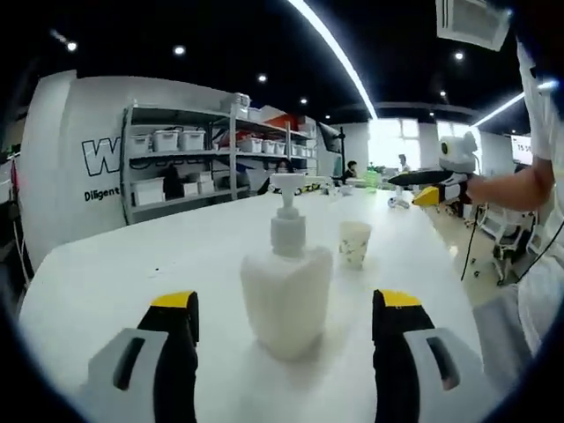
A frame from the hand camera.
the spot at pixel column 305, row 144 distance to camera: 213.7 inches.
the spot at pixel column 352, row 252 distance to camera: 13.3 inches.
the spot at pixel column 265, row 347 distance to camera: 6.5 inches.
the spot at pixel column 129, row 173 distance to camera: 73.8 inches.
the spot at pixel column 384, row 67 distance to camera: 99.1 inches.
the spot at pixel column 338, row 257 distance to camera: 15.6 inches.
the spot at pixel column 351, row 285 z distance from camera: 11.4 inches.
